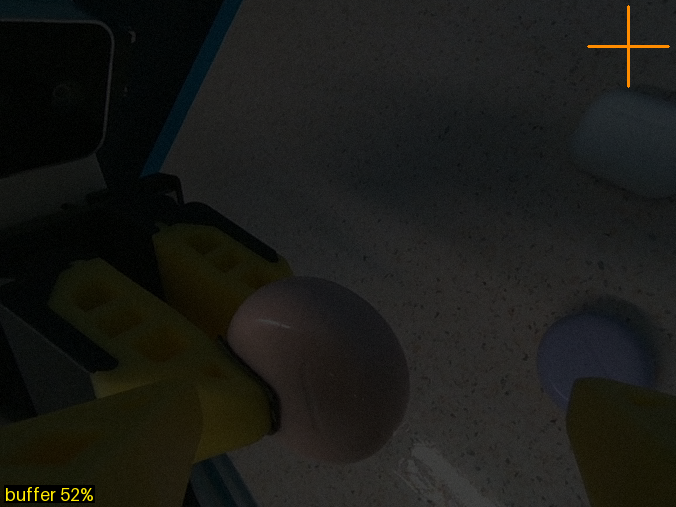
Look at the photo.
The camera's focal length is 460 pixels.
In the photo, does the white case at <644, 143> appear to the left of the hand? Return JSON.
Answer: {"estimate": false}
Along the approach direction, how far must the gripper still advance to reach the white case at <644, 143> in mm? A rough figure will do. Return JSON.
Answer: {"estimate_mm": 140}
